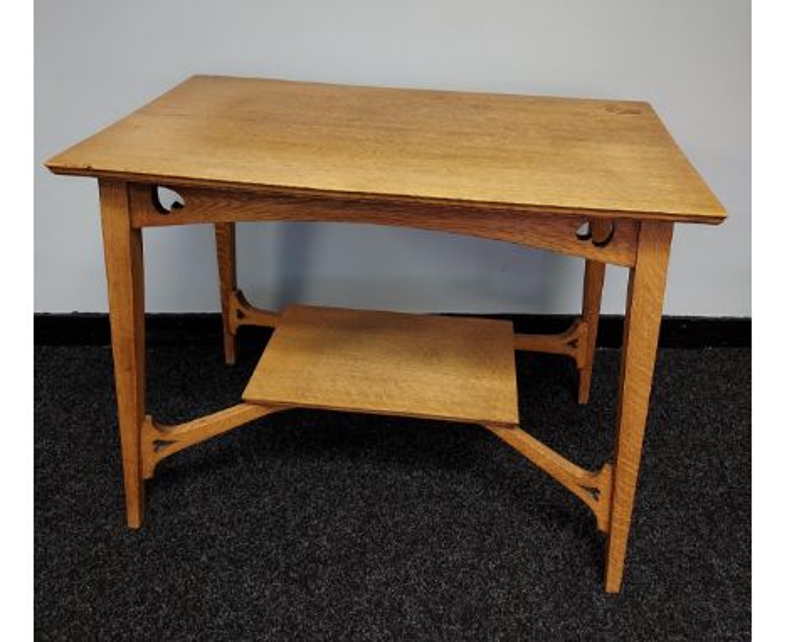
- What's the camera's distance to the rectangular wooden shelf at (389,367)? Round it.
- About 1.90 m from the camera.
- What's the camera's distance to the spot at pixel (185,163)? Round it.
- About 1.62 m from the camera.
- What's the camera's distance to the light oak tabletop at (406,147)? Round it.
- About 1.70 m from the camera.
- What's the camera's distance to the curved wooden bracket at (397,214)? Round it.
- About 1.61 m from the camera.
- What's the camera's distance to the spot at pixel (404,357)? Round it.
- About 1.93 m from the camera.
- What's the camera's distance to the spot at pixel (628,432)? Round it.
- About 1.70 m from the camera.
